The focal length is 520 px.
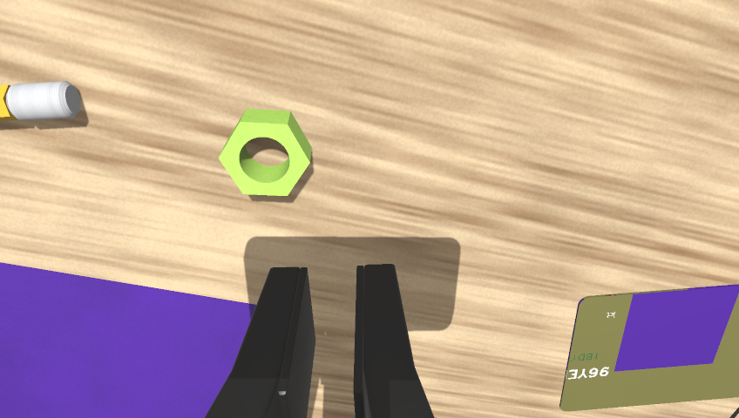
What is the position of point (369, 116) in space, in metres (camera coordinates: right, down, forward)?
(0.000, -0.024, 0.134)

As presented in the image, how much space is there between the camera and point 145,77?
12.6cm

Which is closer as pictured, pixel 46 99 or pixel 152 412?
pixel 46 99

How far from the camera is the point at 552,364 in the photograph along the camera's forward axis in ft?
0.60

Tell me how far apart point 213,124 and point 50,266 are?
2.66 inches

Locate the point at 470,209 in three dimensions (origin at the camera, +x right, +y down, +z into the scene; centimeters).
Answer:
(2.9, 0.0, 14.9)

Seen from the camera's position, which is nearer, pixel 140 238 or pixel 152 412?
pixel 140 238

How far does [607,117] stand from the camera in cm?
13.8

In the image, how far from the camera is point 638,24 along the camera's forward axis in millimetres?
126

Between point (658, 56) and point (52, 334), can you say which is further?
point (52, 334)

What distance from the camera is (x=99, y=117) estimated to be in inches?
5.12

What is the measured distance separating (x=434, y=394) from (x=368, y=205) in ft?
0.27

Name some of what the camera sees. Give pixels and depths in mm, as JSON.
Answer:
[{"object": "nut", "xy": [261, 173], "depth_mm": 134}, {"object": "card", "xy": [654, 348], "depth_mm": 179}]

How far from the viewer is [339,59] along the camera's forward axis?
0.13 metres

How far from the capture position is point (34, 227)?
14.4cm

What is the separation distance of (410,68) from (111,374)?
139 millimetres

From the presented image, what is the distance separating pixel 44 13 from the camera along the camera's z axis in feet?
0.39

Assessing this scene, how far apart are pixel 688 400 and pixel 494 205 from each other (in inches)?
4.69
